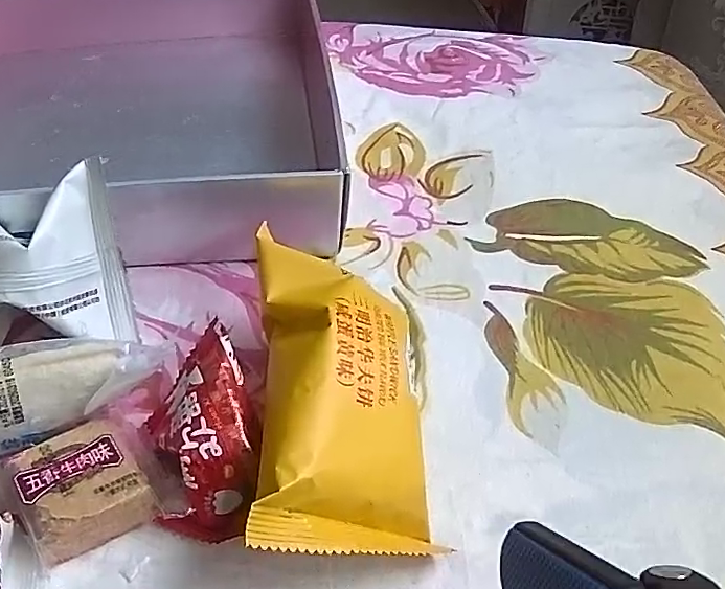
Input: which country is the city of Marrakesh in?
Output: Morocco
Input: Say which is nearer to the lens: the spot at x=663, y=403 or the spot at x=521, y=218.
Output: spot at x=663, y=403
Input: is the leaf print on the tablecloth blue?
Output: No, it's green and brownish
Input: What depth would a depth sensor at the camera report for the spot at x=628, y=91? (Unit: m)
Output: 0.465
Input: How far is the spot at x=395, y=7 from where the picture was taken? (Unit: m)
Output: 1.183
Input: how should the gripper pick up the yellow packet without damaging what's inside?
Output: Grip gently across the middle, don't squeeze hard
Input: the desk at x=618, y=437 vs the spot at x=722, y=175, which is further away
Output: spot at x=722, y=175
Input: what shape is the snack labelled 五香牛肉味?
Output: It's a roughly square block in a clear wrapper.
